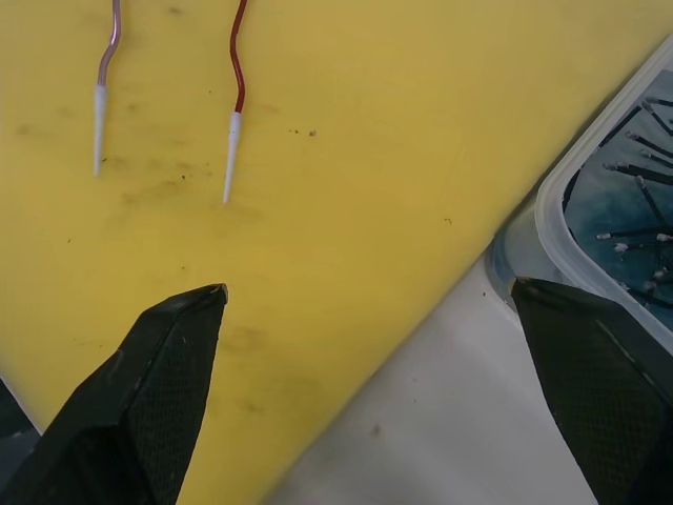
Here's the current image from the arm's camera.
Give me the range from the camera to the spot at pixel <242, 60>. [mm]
roughly 202 mm
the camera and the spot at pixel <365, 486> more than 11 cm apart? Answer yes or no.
yes
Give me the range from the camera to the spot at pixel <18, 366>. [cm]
roughly 14.8 cm
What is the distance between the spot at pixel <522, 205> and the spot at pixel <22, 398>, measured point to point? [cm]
roughly 22.7 cm
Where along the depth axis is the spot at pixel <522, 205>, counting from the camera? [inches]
roughly 8.1 in
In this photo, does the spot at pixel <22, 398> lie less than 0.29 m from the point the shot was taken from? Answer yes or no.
yes
